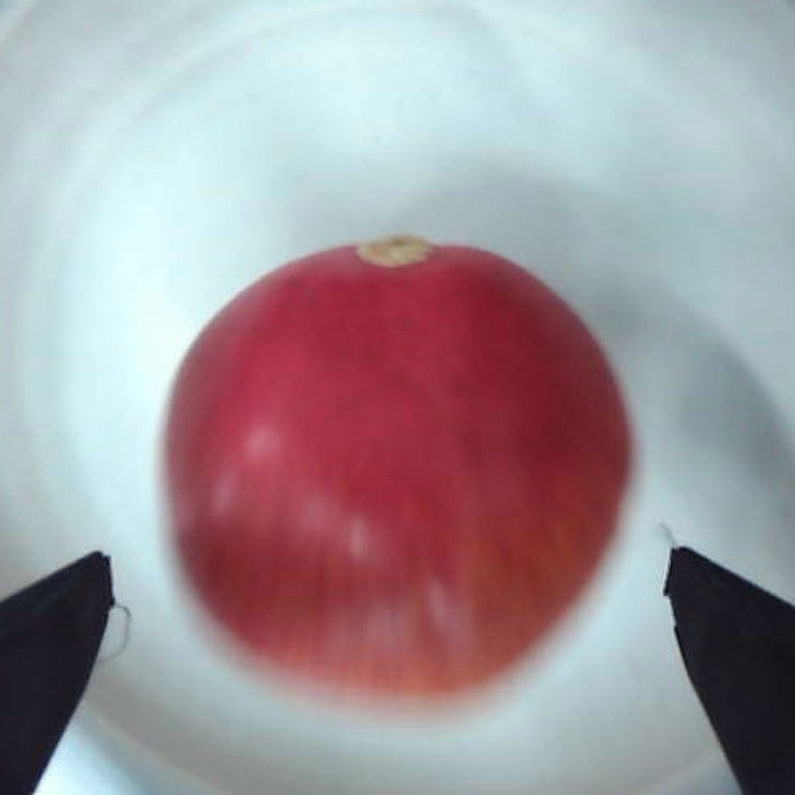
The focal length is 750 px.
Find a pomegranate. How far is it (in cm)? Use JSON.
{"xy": [403, 464], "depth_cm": 9.7}
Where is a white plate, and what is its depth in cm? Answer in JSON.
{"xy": [774, 265], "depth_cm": 14.5}
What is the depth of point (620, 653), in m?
0.17
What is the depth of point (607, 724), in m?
0.18
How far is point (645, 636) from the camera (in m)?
0.17
